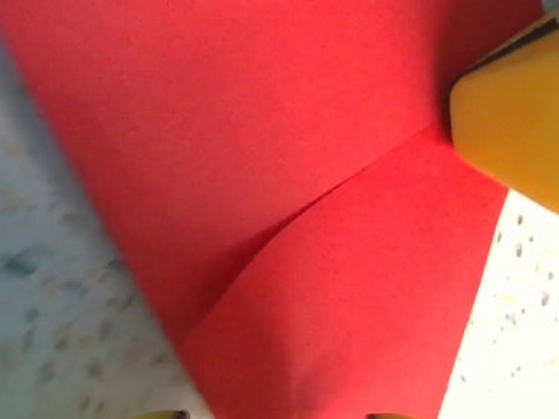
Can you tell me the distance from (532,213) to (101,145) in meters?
0.10

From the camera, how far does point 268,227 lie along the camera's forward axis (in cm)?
9.8

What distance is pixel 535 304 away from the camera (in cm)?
13.2

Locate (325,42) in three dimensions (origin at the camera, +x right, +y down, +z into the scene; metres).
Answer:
(0.008, -0.028, 0.097)

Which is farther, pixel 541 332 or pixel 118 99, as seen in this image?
pixel 541 332

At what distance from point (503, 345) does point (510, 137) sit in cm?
5.7

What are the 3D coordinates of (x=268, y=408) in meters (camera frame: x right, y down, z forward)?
(-0.002, 0.038, 0.104)

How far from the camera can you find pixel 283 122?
9.5 cm

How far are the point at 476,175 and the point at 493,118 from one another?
20mm

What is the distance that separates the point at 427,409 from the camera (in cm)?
12.3

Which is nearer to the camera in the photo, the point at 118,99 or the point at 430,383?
the point at 118,99

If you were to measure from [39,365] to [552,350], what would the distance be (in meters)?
0.12

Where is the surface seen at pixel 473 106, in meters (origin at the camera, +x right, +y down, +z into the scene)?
(0.035, -0.019, 0.102)

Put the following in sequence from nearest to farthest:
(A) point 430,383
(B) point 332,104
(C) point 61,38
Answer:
(C) point 61,38, (B) point 332,104, (A) point 430,383

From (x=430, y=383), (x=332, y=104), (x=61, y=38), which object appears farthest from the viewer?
(x=430, y=383)

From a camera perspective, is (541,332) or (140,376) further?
(541,332)

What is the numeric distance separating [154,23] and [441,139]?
0.195 feet

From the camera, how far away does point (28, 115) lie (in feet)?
0.27

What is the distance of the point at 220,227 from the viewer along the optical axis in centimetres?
9.4

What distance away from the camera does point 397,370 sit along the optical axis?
0.12 metres

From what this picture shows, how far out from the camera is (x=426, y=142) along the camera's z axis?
0.11 m

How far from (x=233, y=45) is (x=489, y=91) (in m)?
0.04

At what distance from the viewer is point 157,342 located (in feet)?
0.31
